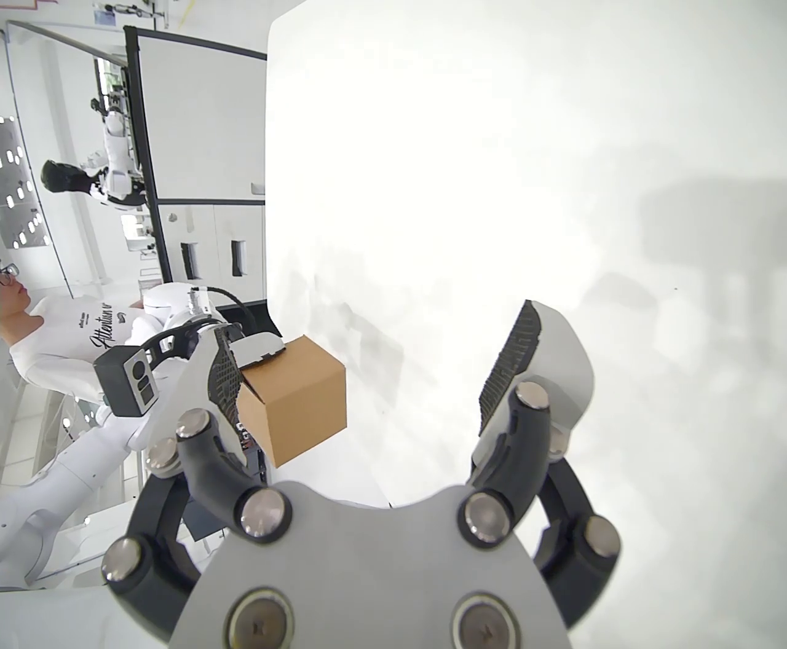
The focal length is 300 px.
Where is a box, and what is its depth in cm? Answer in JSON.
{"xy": [293, 399], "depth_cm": 25.0}
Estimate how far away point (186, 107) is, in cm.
65.6
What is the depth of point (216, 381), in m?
0.099
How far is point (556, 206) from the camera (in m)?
0.174
